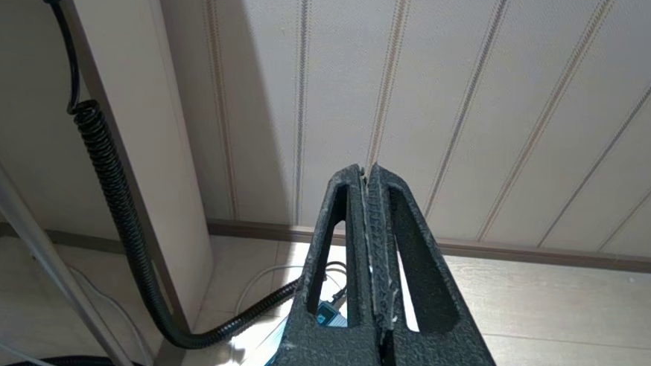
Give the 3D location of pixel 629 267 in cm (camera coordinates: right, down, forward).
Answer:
(60.2, 16.8, 93.3)

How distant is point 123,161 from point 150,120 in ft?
0.253

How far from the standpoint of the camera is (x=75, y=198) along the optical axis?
2.974ft

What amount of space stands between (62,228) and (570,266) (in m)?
1.064

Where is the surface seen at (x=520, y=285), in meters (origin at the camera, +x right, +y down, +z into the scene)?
(0.385, 0.205, 0.940)

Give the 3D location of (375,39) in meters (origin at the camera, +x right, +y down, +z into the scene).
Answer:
(0.066, -0.193, 0.645)

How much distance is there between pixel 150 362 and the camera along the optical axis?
0.828 meters

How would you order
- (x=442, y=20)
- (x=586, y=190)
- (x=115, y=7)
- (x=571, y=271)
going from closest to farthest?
(x=115, y=7) → (x=442, y=20) → (x=586, y=190) → (x=571, y=271)

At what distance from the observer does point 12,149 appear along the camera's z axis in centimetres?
82.0

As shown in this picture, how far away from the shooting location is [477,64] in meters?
0.647

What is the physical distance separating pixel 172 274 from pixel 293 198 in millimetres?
312

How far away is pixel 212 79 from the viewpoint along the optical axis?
0.729m

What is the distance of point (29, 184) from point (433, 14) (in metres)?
0.790

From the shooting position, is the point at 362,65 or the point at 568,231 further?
the point at 568,231

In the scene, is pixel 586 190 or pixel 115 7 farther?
pixel 586 190

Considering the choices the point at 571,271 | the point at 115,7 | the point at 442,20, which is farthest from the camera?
the point at 571,271

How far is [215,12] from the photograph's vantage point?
64.4 centimetres

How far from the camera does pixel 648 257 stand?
897mm

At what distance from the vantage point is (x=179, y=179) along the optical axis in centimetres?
69.7

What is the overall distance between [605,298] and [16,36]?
1.089 m

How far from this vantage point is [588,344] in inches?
34.12

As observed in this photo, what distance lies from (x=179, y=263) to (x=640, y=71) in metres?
0.694

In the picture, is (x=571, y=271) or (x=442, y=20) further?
(x=571, y=271)
